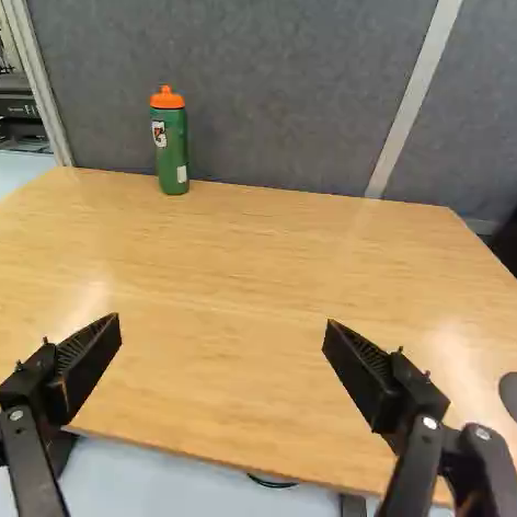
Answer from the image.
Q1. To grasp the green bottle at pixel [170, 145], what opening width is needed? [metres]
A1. Around 0.070 metres

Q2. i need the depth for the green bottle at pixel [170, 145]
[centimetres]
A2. Around 55.6 centimetres

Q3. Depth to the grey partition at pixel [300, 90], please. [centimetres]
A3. Around 56.1 centimetres

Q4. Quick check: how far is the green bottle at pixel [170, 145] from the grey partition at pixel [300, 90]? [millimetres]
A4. Around 306 millimetres

